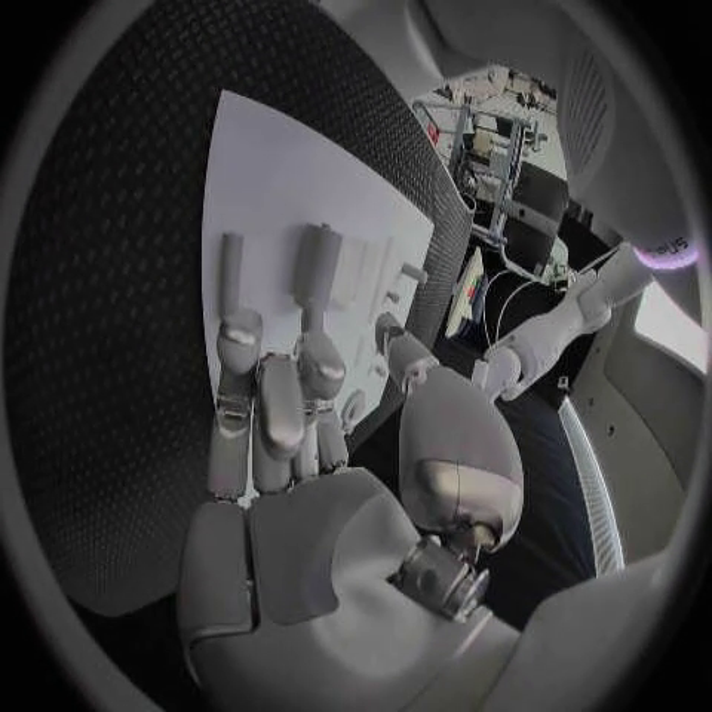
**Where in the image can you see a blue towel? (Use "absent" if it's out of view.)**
absent

**Give a pixel on any bars, and its distance along the optical axis in cm. (Use "absent" if it's out of view.)**
312,273, 15.8 cm

**what depth is the surface at 337,215 at
Measure in cm.**
18.0

**Along the viewing direction, how far away is the surface at 272,160? Measure in cm.**
11.4

